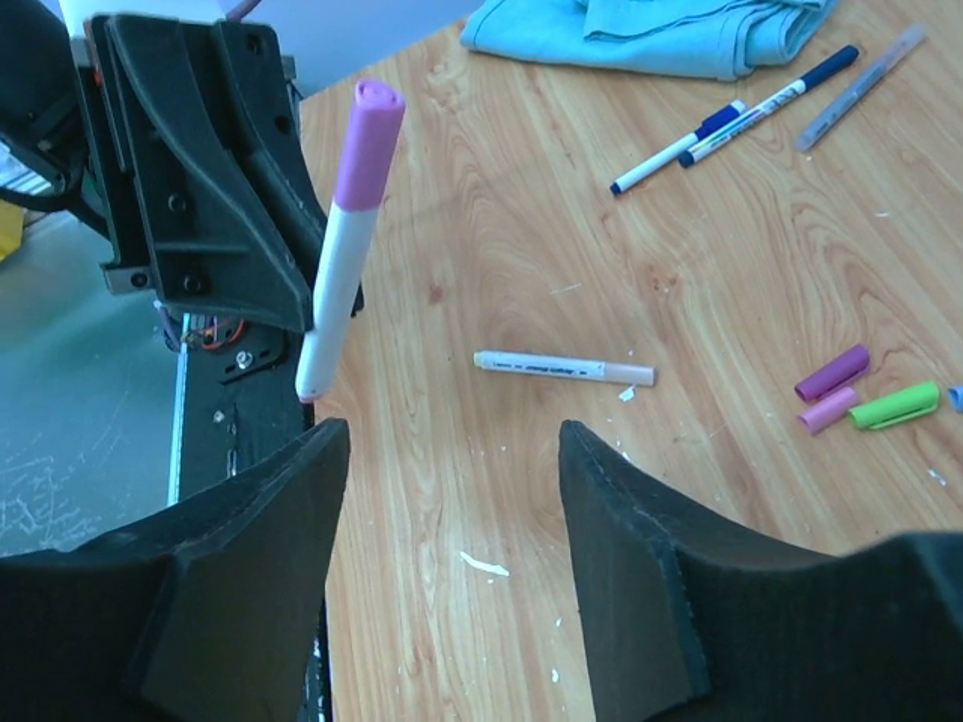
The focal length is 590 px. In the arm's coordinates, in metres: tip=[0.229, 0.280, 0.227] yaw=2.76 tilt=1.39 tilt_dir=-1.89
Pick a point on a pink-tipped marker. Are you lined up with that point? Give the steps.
Pink-tipped marker: at (366, 154)
Spot straight below the gripper: (591, 572)
Error right in the image ≈ -0.005 m
Error up in the image ≈ 0.055 m
Image right, in the arm's axes = (cos(yaw), sin(yaw)) = (cos(2.76), sin(2.76)) = (-0.928, 0.372)
Image up, in the arm's axes = (-sin(yaw), cos(yaw)) = (-0.372, -0.928)
Move = error right * image right + error up * image up = -0.005 * (-0.928, 0.372) + 0.055 * (-0.372, -0.928) = (-0.016, -0.053) m
Target = tip + move = (0.229, 0.280) + (-0.016, -0.053) = (0.213, 0.227) m
Distance to move = sqrt((-0.016)^2 + (-0.053)^2) = 0.055 m
Lined up (within 0.02 m)? 0.055 >= 0.02, so no
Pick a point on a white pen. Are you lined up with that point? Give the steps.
White pen: at (587, 369)
Spot straight below the gripper: (591, 572)
Error right in the image ≈ 0.011 m
Error up in the image ≈ 0.122 m
Image right, in the arm's axes = (cos(yaw), sin(yaw)) = (cos(2.76), sin(2.76)) = (-0.928, 0.372)
Image up, in the arm's axes = (-sin(yaw), cos(yaw)) = (-0.372, -0.928)
Move = error right * image right + error up * image up = 0.011 * (-0.928, 0.372) + 0.122 * (-0.372, -0.928) = (-0.056, -0.109) m
Target = tip + move = (0.229, 0.280) + (-0.056, -0.109) = (0.173, 0.171) m
Distance to move = sqrt((-0.056)^2 + (-0.109)^2) = 0.123 m
Lined up (within 0.02 m)? 0.123 >= 0.02, so no
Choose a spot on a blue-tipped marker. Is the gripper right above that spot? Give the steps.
Blue-tipped marker: at (727, 113)
Spot straight below the gripper: (591, 572)
Error right in the image ≈ 0.134 m
Error up in the image ≈ 0.309 m
Image right, in the arm's axes = (cos(yaw), sin(yaw)) = (cos(2.76), sin(2.76)) = (-0.928, 0.372)
Image up, in the arm's axes = (-sin(yaw), cos(yaw)) = (-0.372, -0.928)
Move = error right * image right + error up * image up = 0.134 * (-0.928, 0.372) + 0.309 * (-0.372, -0.928) = (-0.239, -0.237) m
Target = tip + move = (0.229, 0.280) + (-0.239, -0.237) = (-0.010, 0.043) m
Distance to move = sqrt((-0.239)^2 + (-0.237)^2) = 0.337 m
Lined up (within 0.02 m)? 0.337 >= 0.02, so no
